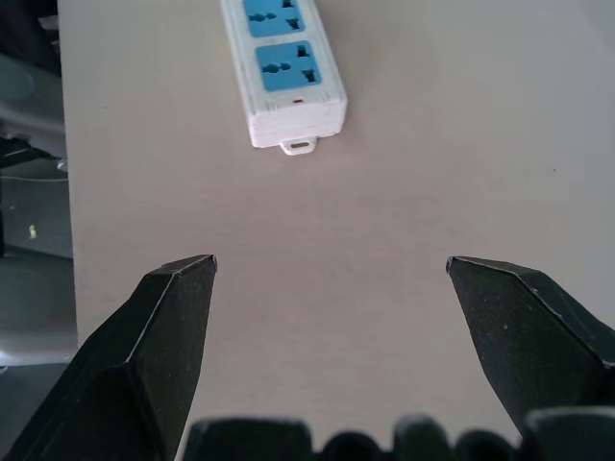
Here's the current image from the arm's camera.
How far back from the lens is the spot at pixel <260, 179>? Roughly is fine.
247 millimetres
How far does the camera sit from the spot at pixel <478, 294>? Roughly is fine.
89 millimetres
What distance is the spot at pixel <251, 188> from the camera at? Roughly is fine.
244 millimetres
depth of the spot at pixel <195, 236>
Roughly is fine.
227 millimetres
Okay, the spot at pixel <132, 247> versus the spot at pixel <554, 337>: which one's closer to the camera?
the spot at pixel <554, 337>
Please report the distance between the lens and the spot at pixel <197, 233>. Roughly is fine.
228 millimetres
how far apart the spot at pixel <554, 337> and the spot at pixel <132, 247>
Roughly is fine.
213 millimetres
